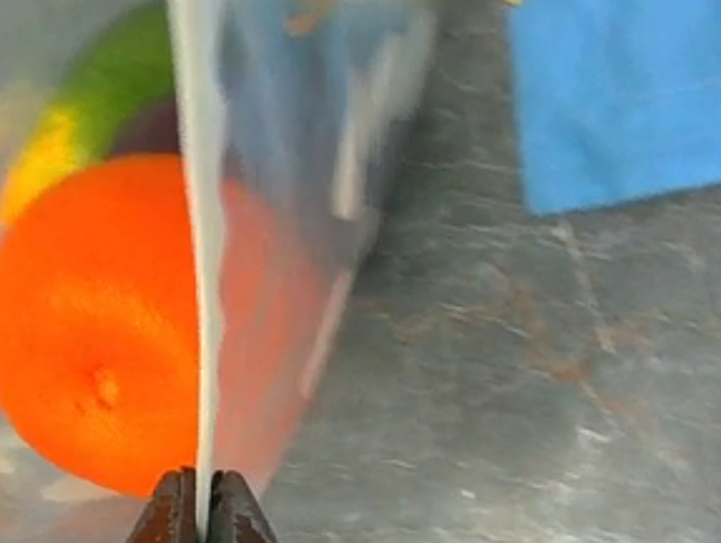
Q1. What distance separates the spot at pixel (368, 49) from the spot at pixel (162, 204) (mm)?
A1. 106 mm

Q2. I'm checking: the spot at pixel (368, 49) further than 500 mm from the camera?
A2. no

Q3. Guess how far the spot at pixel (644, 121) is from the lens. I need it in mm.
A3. 280 mm

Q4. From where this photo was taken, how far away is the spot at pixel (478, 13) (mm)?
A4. 309 mm

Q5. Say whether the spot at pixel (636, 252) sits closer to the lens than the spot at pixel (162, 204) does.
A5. no

